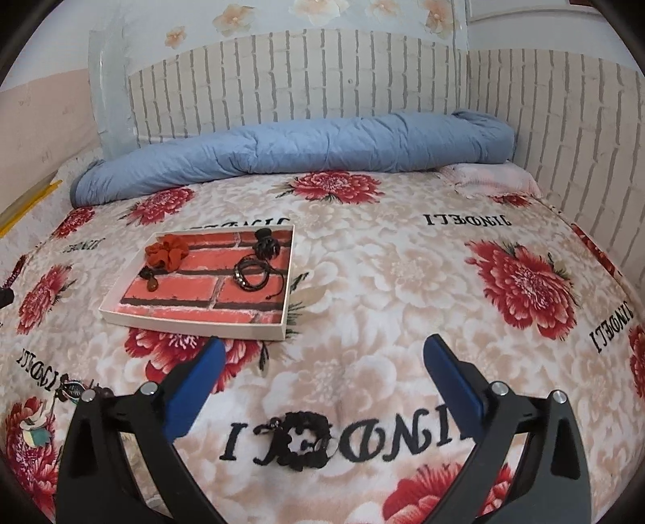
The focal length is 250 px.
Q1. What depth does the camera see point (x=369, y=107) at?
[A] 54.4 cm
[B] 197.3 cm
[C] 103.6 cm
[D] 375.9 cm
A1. C

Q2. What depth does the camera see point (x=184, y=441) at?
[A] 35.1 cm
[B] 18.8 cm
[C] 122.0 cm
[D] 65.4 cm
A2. B

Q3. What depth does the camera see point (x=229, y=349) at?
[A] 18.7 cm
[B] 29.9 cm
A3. B

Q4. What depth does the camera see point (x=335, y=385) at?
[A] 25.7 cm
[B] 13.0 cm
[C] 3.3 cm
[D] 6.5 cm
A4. A

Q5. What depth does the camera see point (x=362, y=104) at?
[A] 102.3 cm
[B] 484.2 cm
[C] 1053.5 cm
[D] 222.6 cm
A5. A

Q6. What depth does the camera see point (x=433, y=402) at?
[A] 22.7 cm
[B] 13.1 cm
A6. A

